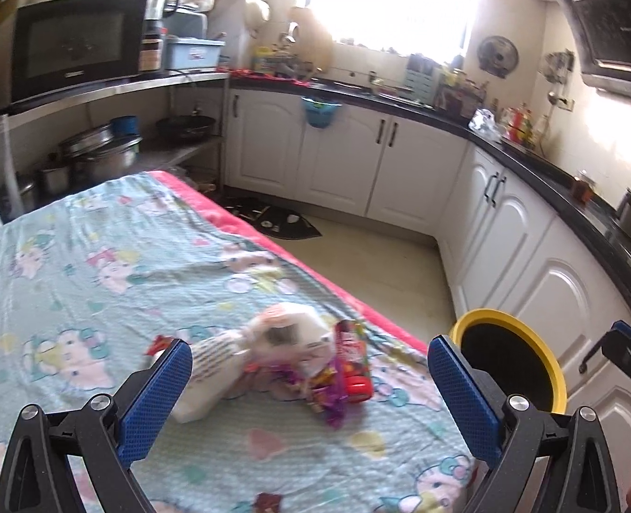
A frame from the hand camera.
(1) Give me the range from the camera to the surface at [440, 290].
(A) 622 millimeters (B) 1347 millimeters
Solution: B
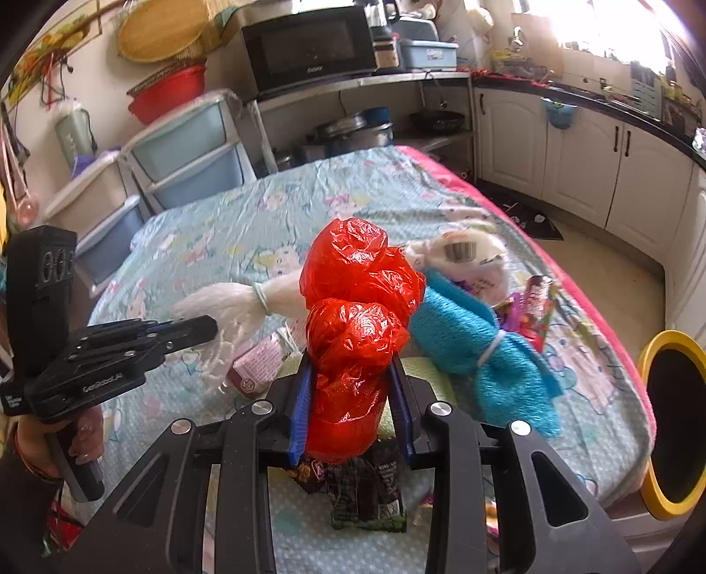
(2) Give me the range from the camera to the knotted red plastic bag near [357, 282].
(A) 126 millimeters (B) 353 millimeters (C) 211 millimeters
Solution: A
